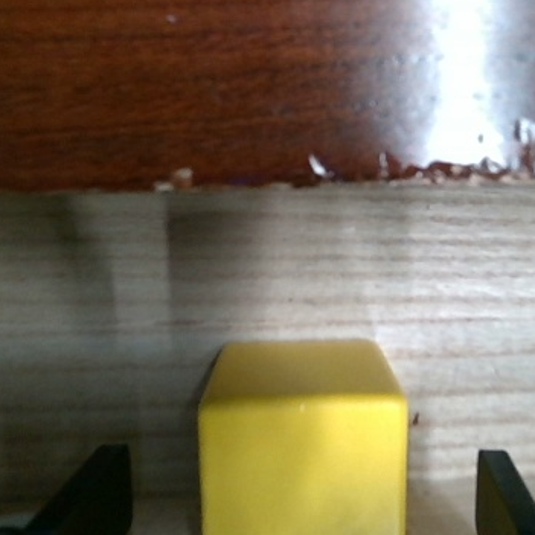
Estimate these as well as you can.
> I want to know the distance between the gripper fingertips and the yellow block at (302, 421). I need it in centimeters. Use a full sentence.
The distance from the fingertips to the yellow block at (302, 421) is 3.2 centimeters.
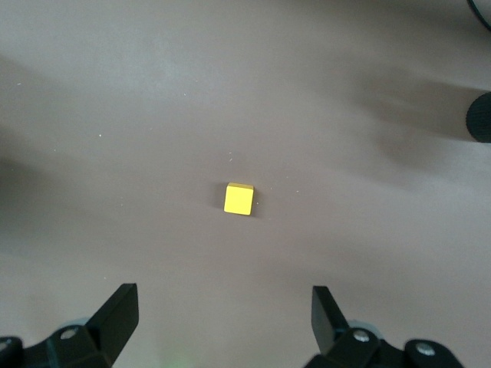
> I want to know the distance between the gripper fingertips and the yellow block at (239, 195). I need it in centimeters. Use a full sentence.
The distance from the fingertips to the yellow block at (239, 195) is 39.1 centimeters.
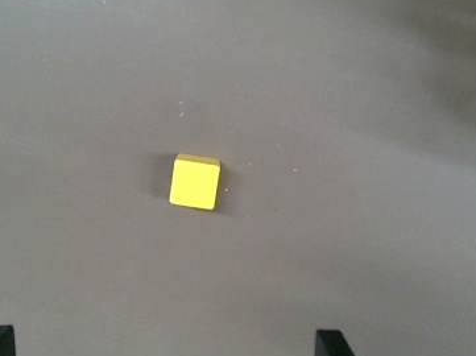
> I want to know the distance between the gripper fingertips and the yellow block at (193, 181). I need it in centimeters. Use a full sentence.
The distance from the fingertips to the yellow block at (193, 181) is 39.3 centimeters.
